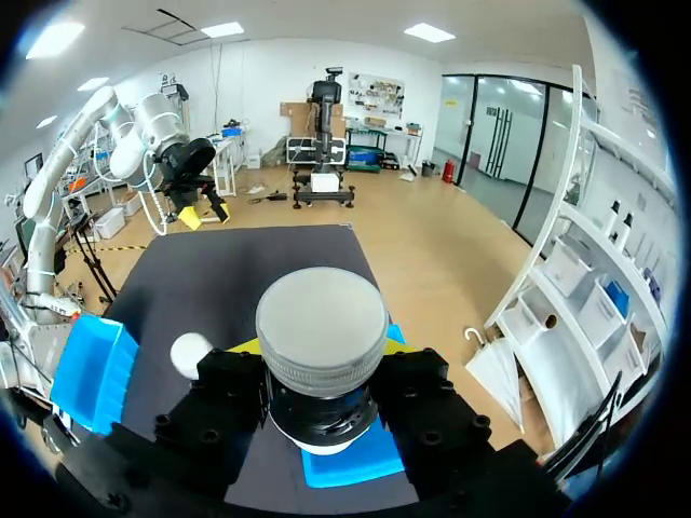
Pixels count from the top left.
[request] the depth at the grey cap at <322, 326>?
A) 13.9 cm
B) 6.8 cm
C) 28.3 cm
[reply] B)
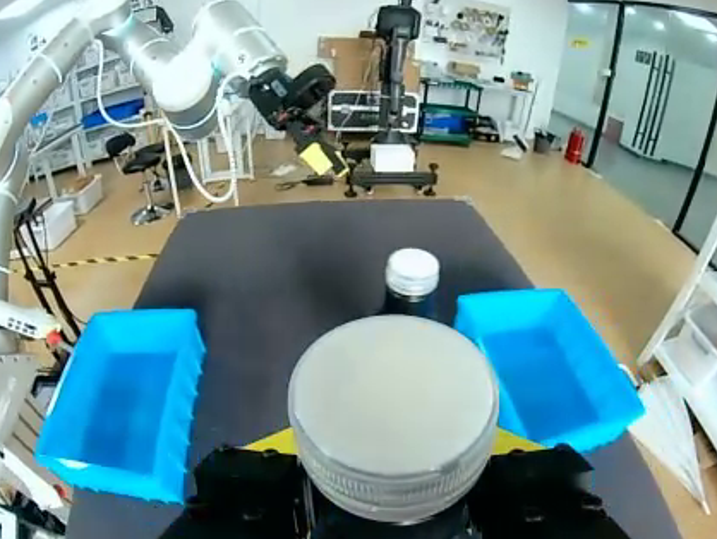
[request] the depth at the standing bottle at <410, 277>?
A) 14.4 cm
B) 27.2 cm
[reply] B)
